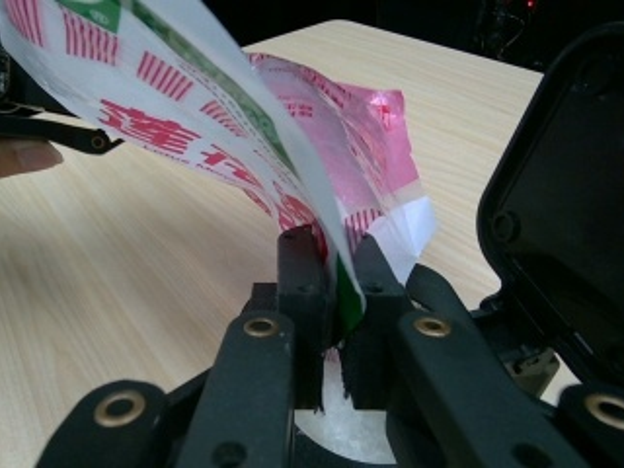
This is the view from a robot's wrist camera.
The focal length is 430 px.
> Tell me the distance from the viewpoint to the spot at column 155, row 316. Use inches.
I'd say 9.4 in.
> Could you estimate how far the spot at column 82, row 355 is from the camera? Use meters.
Approximately 0.219 m.
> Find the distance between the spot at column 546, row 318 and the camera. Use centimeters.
Around 12.6 cm.
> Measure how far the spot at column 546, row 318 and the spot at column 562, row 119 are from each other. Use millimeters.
My estimate is 56 mm.
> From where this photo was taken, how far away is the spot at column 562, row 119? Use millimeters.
117 mm or so.
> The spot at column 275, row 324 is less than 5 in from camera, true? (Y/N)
Y.
